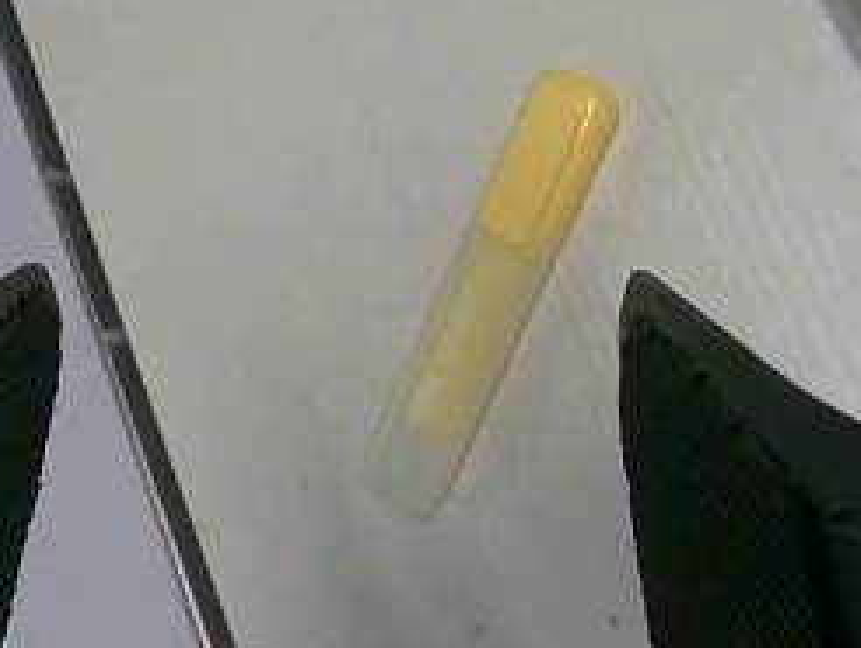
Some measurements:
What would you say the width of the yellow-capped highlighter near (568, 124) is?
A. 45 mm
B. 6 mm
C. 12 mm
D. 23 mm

D.

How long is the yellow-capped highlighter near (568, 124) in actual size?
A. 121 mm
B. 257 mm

A.

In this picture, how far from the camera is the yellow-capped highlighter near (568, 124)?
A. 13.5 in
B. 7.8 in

A.

